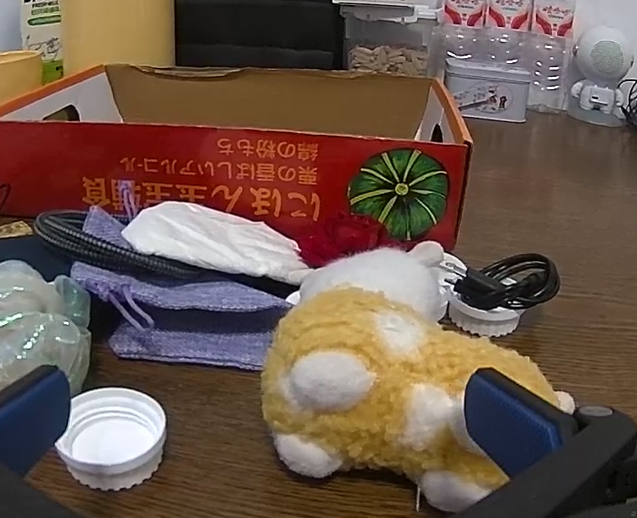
### Along the viewing direction, how far away is the spot at <438, 231>, in meters?
Somewhere near 0.358 metres.

### Along the viewing direction, how far away is the spot at <295, 326>, in meters?
Somewhere near 0.201 metres.

### Along the viewing direction, how far away is the spot at <336, 85>, in meters?
Somewhere near 0.545 metres.

### Along the viewing direction, how far away is the spot at <173, 135>, in meters?
Somewhere near 0.345 metres.

### Along the viewing direction, how far away is the spot at <337, 189>, in meters?
Somewhere near 0.352 metres.

### Along the viewing direction, how far away is the spot at <136, 7>, in meters?
Somewhere near 0.616 metres.

